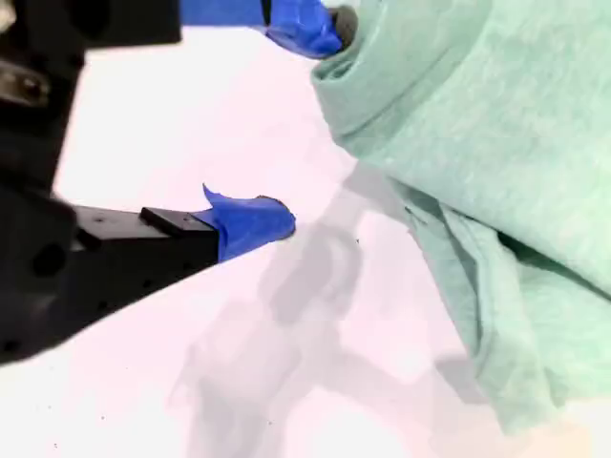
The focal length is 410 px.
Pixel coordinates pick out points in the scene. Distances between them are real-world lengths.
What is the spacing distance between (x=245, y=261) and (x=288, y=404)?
0.077 meters

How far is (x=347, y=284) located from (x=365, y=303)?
1.3cm

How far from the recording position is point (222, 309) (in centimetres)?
21.7

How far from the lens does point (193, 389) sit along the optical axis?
21.5 centimetres

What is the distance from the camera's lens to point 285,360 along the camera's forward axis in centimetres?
18.8

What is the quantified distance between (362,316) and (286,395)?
0.176 feet

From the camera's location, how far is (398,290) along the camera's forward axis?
16.5 centimetres

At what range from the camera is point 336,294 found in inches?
7.11

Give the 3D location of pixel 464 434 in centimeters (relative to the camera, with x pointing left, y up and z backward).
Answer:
(-4.6, -7.9, -14.1)

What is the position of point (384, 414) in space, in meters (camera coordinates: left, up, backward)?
(-0.022, -0.081, -0.158)

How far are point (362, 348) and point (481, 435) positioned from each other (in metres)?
0.051

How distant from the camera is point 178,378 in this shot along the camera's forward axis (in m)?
0.224

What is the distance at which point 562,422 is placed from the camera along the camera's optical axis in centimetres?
12.7

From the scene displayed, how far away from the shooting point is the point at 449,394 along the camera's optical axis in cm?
14.7

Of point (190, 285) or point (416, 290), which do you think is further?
point (190, 285)

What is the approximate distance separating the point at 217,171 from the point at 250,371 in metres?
0.124

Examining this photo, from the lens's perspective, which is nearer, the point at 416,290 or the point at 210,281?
the point at 416,290

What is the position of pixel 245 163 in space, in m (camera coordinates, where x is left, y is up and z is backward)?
(0.046, 0.036, -0.232)

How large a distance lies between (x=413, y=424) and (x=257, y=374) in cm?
7.8

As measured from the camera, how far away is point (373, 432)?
158 millimetres
